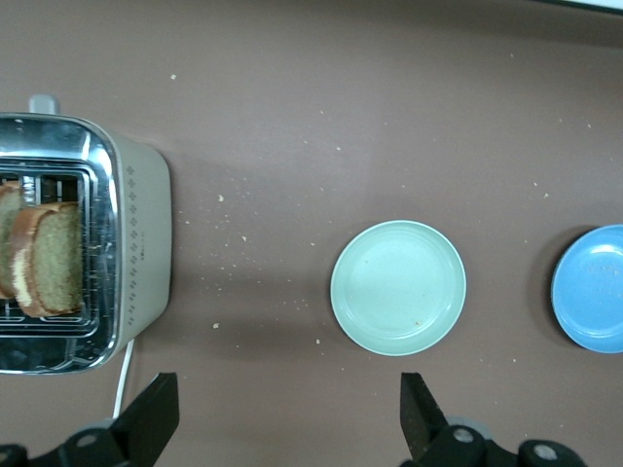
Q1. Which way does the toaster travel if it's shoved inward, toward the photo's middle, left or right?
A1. Right

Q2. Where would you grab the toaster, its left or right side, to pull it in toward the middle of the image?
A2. Right

